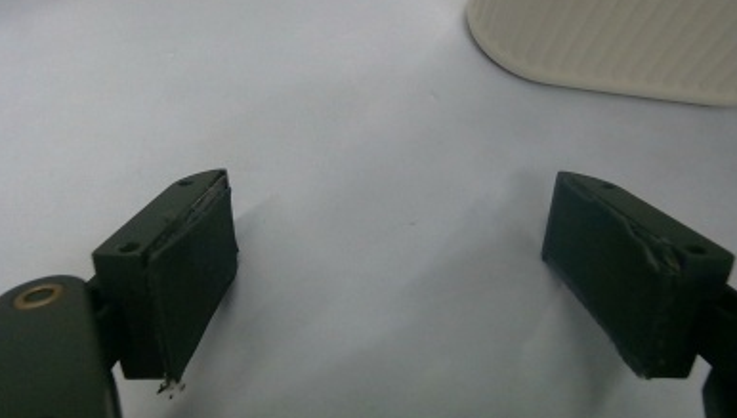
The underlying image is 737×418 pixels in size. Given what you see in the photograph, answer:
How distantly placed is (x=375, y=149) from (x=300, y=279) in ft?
0.137

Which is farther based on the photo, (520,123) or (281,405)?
(520,123)

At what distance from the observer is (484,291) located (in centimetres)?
10.2

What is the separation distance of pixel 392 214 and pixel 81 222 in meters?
0.081

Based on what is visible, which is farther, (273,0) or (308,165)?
(273,0)

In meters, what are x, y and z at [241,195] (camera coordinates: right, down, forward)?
(-0.034, -0.004, 0.111)

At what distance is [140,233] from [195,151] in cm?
5.6

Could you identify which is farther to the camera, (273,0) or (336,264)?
(273,0)

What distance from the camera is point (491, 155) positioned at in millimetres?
118

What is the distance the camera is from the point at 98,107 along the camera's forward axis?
121 mm

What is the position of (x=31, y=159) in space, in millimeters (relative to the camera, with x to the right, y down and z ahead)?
(-94, -14, 114)

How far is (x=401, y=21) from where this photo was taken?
138 mm

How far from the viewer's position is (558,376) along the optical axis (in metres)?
0.095

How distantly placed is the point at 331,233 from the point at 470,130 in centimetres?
5.1

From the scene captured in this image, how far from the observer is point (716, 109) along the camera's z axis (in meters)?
0.126

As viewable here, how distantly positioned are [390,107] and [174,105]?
0.064 meters

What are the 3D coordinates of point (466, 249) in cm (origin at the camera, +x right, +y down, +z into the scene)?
(2.5, 1.0, 10.7)

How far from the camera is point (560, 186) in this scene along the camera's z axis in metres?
0.085

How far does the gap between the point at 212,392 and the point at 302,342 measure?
2.2 centimetres

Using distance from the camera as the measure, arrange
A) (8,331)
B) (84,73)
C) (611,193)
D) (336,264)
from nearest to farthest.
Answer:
(8,331), (611,193), (336,264), (84,73)

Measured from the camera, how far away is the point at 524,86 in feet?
0.420

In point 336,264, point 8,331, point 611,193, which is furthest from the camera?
point 336,264

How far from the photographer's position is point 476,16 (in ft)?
0.416
